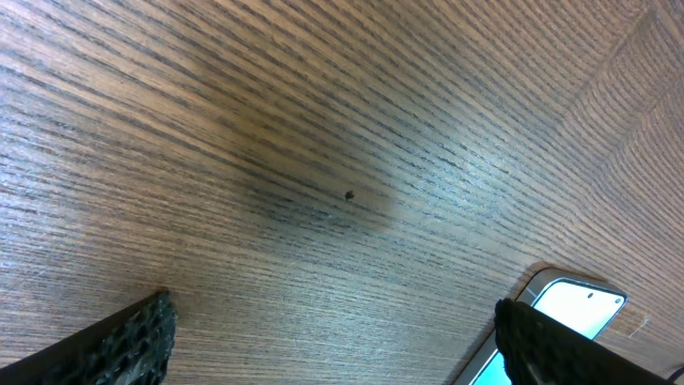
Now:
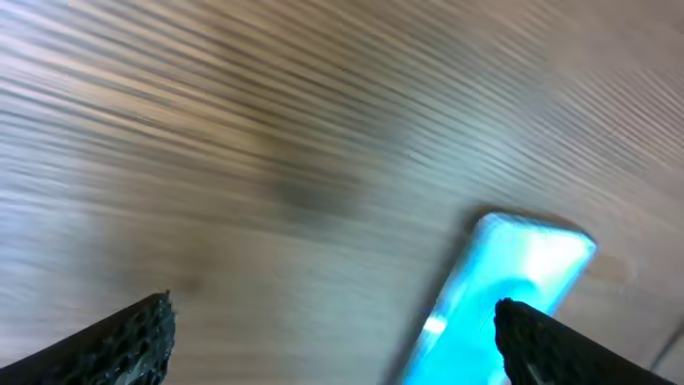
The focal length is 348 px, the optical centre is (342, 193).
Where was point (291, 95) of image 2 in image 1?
[422, 170]
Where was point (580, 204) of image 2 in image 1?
[617, 265]
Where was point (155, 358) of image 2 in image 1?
on the gripper
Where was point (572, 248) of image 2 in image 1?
[607, 304]
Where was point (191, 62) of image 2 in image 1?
[355, 141]
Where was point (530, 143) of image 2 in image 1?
[591, 214]
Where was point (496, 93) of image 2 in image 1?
[575, 173]
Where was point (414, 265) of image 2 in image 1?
[477, 312]
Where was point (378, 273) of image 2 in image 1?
[448, 318]
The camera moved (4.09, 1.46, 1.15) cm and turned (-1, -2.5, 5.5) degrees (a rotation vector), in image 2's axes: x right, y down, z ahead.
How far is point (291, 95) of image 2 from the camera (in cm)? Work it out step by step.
In image 1: (422, 170)
Lens distortion: small
Corrected for the turn = (422, 170) rotated by (1, 2.5, -5.5) degrees = (435, 155)
Shift in x = 435 − 291 = 144 px
Pixels from centre = 435 − 342 = 93 px
Depth = (focal length × move right − pixels from centre × move ahead) ÷ shift = (348 × 4.09 − 93 × 1.15) ÷ 144 = (1423.32 − 106.95) ÷ 144 = 1316.37 ÷ 144 = 9.1 cm
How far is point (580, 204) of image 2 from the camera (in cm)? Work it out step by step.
In image 1: (617, 265)
Lens distortion: small
Corrected for the turn = (617, 265) rotated by (1, 2.5, -5.5) degrees = (647, 233)
Shift in x = 647 − 580 = 67 px
Pixels from centre = 647 − 342 = 305 px
Depth = (focal length × move right − pixels from centre × move ahead) ÷ shift = (348 × 4.09 − 305 × 1.15) ÷ 67 = (1423.32 − 350.75) ÷ 67 = 1072.57 ÷ 67 = 16.0 cm
